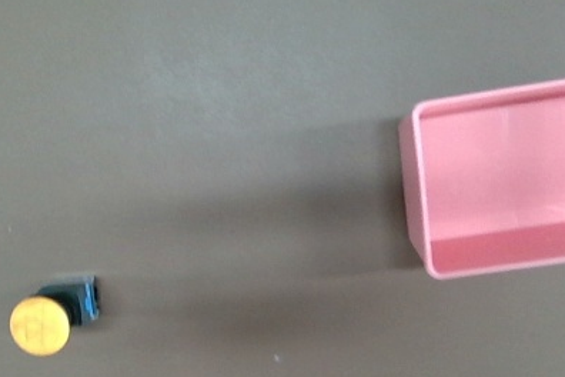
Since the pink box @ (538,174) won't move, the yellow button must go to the right in the image to meet it.
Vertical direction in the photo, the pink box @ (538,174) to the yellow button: down.
